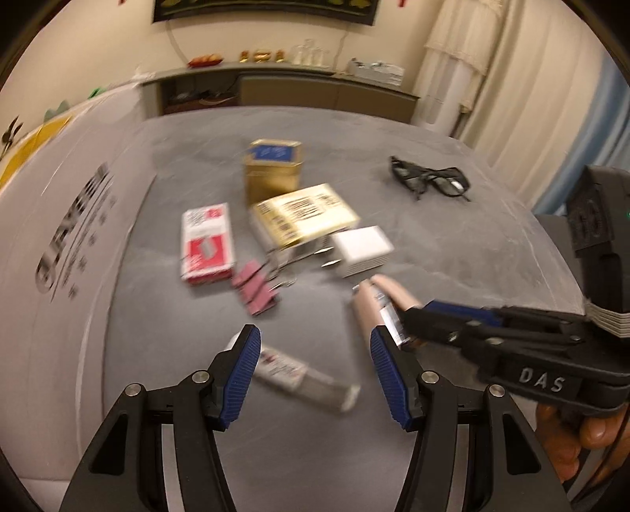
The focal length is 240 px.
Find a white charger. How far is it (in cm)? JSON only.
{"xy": [362, 250], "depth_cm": 17.6}
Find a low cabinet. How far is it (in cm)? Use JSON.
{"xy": [315, 91], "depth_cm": 113.3}
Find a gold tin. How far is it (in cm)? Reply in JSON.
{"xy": [274, 173], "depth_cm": 19.0}
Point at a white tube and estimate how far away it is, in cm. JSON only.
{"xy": [299, 374], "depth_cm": 13.6}
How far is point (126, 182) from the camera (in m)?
0.157
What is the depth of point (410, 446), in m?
0.114
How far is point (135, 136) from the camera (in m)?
0.156
